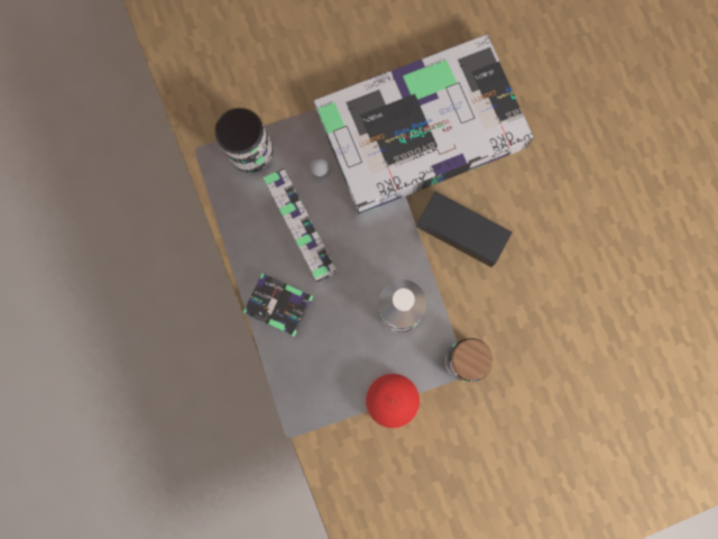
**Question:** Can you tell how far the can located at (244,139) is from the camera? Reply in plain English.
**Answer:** The camera is separated from the can located at (244,139) by 45.3 inches.

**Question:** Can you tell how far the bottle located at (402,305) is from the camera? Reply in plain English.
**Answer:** The camera is separated from the bottle located at (402,305) by 41.0 inches.

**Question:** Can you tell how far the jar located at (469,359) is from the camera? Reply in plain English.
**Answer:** The camera is separated from the jar located at (469,359) by 43.4 inches.

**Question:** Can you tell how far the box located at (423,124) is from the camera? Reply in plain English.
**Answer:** The camera is separated from the box located at (423,124) by 47.4 inches.

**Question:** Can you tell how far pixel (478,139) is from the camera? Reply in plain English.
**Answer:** The camera is separated from pixel (478,139) by 47.1 inches.

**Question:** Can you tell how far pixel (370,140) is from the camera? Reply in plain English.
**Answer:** The camera is separated from pixel (370,140) by 47.3 inches.

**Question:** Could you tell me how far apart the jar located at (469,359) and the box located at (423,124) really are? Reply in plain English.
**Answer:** Between the jar located at (469,359) and the box located at (423,124), the distance is 15.0 inches.

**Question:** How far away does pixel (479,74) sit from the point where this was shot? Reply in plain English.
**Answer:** From the viewpoint of this photo, pixel (479,74) is 47.7 inches away.

